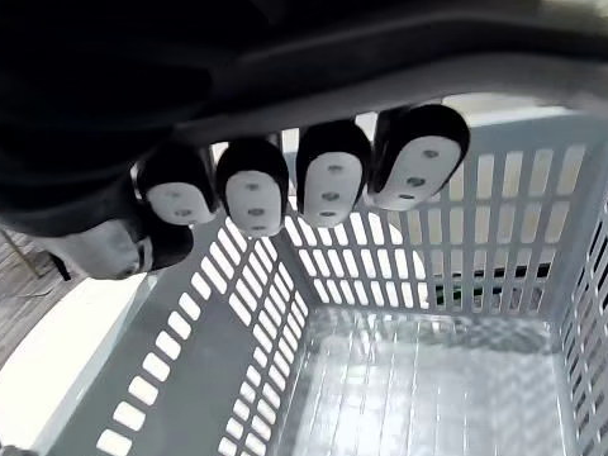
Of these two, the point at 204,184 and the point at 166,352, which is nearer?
the point at 204,184

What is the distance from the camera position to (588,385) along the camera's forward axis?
237 millimetres

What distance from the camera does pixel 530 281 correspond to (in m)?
0.314

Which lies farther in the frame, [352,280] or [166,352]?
[352,280]

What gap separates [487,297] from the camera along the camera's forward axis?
1.050ft

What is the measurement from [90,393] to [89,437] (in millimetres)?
19

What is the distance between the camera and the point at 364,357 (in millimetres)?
341

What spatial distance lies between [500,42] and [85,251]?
0.085 metres

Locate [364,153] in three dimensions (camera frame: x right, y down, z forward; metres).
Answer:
(0.012, -0.015, 0.080)

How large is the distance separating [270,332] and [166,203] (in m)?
0.247

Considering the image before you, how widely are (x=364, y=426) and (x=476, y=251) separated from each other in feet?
0.518

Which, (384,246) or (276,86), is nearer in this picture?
(276,86)

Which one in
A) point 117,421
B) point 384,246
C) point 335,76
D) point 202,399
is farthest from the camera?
point 384,246

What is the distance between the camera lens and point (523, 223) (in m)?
0.267

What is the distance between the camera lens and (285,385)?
1.075 ft

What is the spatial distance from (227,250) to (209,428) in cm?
11.8

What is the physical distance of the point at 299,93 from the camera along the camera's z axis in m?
0.065

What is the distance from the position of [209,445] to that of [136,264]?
7.74 inches

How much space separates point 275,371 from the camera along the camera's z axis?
31.8cm

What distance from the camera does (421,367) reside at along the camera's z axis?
323 mm

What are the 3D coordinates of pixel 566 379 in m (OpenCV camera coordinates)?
(0.175, 0.102, 0.277)

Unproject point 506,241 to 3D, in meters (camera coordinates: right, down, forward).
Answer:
(0.134, 0.009, 0.274)

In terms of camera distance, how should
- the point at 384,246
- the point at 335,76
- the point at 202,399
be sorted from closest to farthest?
the point at 335,76 < the point at 202,399 < the point at 384,246
